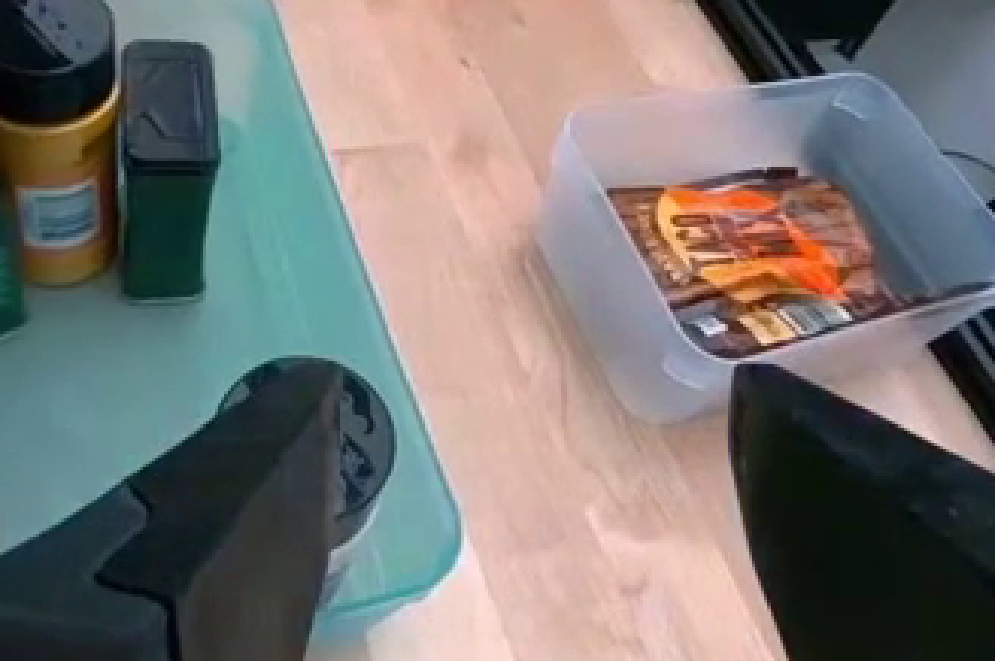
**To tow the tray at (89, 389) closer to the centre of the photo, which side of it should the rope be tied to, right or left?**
Right

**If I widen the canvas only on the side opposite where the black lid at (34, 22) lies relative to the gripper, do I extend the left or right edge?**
Right

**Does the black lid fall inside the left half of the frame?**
Yes

